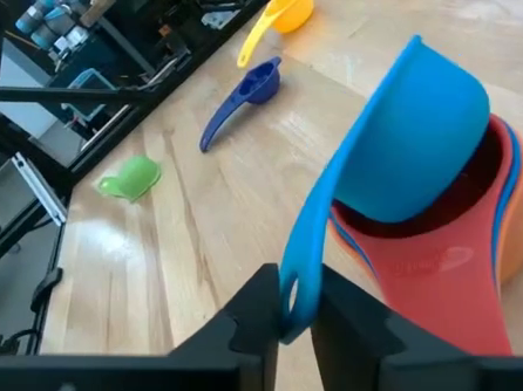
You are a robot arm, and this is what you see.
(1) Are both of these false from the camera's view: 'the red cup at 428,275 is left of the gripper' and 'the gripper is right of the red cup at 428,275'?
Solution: yes
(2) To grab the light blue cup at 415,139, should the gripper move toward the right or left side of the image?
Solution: right
